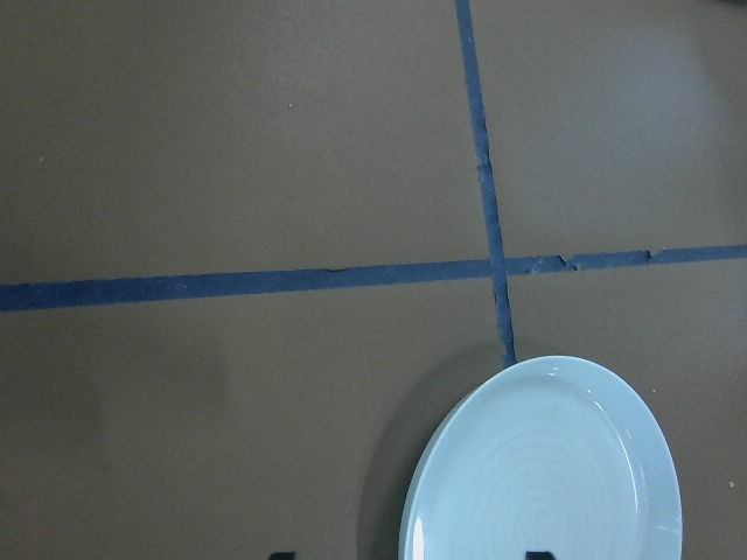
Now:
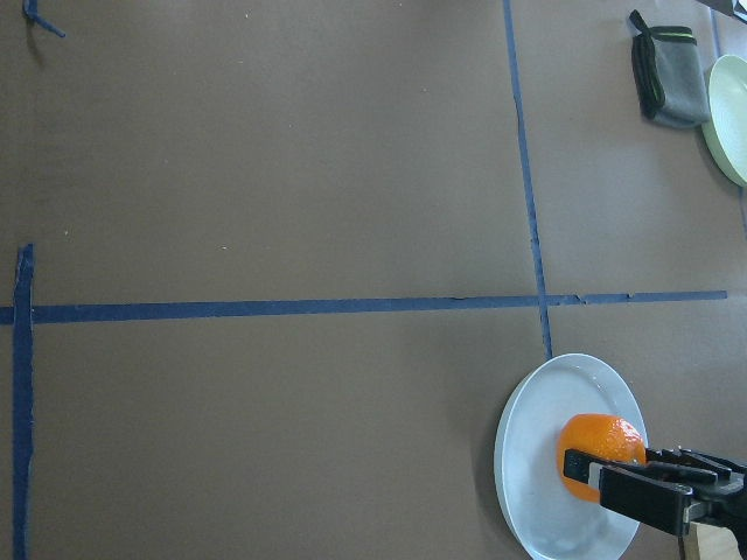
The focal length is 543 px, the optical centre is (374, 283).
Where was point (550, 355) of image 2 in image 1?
[509, 356]
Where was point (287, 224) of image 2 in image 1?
out of view
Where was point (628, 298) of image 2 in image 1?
[650, 258]
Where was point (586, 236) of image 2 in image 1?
[579, 160]
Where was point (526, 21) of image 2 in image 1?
out of view
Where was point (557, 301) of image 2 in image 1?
[525, 267]
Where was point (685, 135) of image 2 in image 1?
[741, 11]
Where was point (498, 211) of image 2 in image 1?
[416, 118]
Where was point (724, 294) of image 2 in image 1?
out of view
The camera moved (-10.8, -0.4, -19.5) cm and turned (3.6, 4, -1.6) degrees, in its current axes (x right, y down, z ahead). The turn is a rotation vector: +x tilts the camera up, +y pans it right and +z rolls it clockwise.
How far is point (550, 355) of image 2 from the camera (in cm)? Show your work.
In image 1: (509, 356)
Lens distortion: small
Corrected for the turn = (509, 356) rotated by (-3.6, -4, 1.6) degrees = (468, 393)
Parallax in x = 468 − 550 = -82 px
Pixels from centre = 468 − 374 = 94 px
Depth = (focal length × move right − pixels from centre × move ahead) / parallax = (543 × (-10.8) − 94 × (-19.5)) / (-82) = (-5864.4 − (-1833)) / (-82) = -4031.4 / (-82) = 49.2 cm
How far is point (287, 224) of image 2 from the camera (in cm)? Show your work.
In image 1: out of view, so can't triangulate
Estimated depth ≈ 38.3 cm
